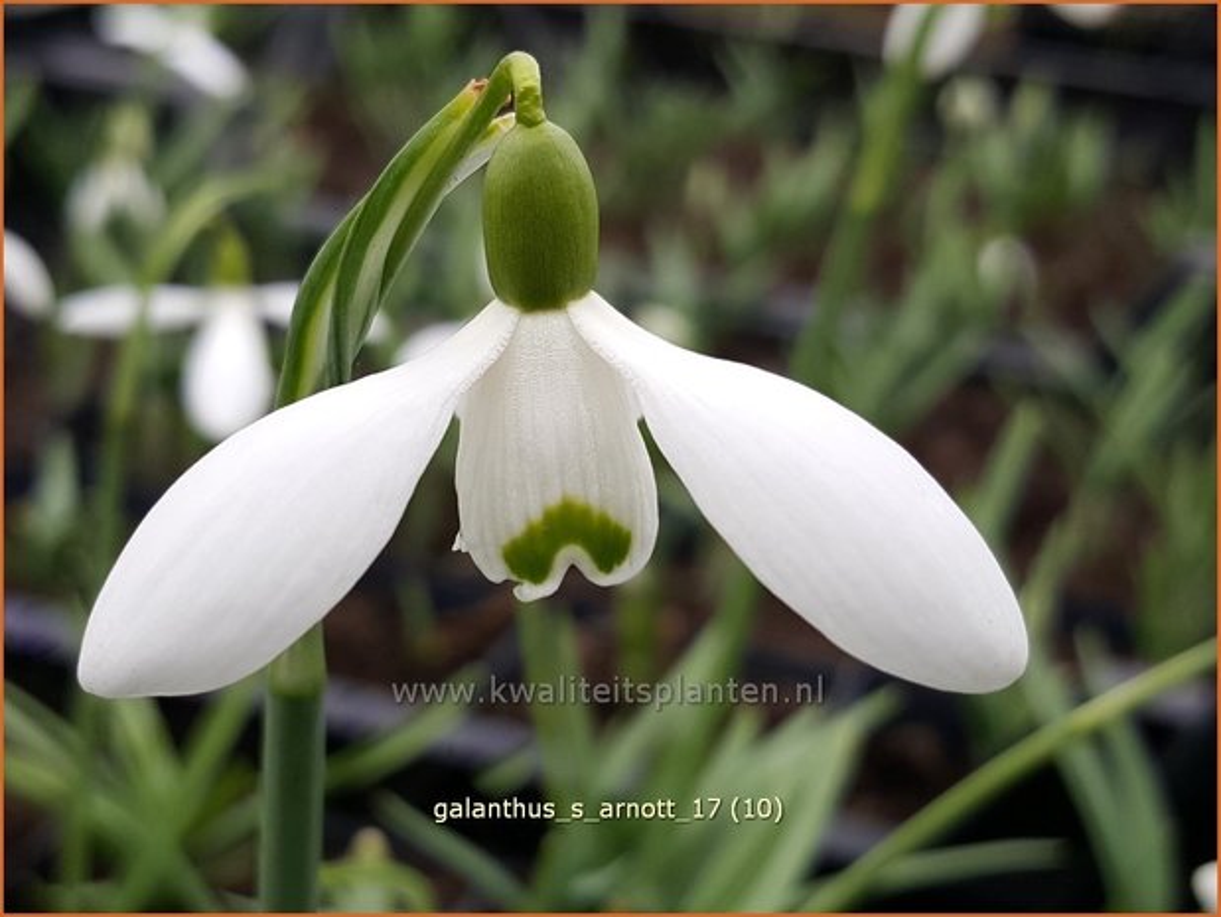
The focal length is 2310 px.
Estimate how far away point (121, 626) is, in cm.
8.9
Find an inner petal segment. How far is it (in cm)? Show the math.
Position in the image: (553, 466)
Opposite edges: (537, 314), (557, 586)
Span in pixels = sqrt((557 - 537)^2 + (586 - 314)^2) = 273 px
Actual span ≈ 1.2 cm
Depth = focal length * actual span / span in pixels = 2310 * 1.2 / 273 = 10.2 cm
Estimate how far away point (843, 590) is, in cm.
9.1
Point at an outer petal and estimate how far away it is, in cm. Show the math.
Position in the image: (825, 509)
Opposite edges: (576, 304), (1014, 675)
Span in pixels = sqrt((1014 - 576)^2 + (675 - 304)^2) = 574 px
Actual span ≈ 2.3 cm
Depth = focal length * actual span / span in pixels = 2310 * 2.3 / 574 = 9.3 cm
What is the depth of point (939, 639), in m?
0.09
